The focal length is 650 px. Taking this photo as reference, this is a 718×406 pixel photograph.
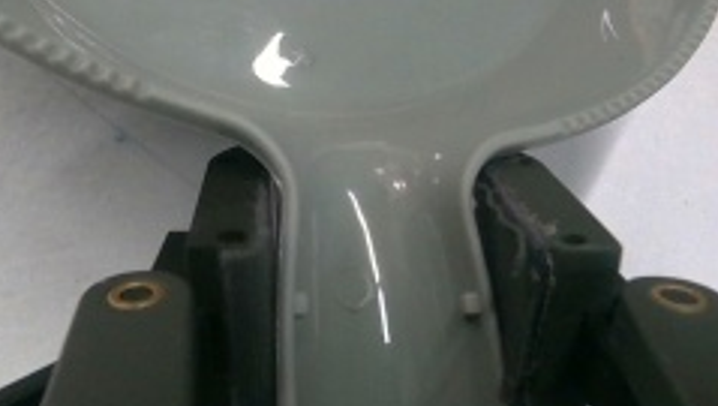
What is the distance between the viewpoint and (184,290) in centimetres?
7.8

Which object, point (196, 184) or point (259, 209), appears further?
point (196, 184)

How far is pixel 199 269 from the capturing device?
81mm

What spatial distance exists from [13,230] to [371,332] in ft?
0.269

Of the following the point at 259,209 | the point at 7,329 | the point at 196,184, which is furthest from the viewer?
the point at 196,184

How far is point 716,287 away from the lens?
169 millimetres

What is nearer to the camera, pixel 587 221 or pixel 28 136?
pixel 587 221

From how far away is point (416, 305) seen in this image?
0.304ft

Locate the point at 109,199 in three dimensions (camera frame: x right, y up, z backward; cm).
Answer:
(-5.3, 0.1, -13.5)

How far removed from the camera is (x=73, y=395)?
60 mm

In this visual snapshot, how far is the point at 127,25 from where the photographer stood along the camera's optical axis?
0.416 feet

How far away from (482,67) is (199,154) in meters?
0.064

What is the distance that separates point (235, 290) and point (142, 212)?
64 mm

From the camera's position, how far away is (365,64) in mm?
140

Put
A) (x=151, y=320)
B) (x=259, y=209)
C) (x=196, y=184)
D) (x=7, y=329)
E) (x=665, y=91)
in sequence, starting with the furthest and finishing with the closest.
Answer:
(x=665, y=91) → (x=196, y=184) → (x=7, y=329) → (x=259, y=209) → (x=151, y=320)

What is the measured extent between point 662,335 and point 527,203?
2.7cm

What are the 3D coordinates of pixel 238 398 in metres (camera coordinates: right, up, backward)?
(-0.016, -0.026, -0.083)

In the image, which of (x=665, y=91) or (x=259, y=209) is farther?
(x=665, y=91)

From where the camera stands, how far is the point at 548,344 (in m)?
0.084

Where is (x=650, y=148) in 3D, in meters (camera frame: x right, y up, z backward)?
(0.076, 0.014, -0.176)

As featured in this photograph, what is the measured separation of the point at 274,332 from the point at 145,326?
2.0cm

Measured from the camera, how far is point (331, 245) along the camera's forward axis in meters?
0.097

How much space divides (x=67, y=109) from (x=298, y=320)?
81mm
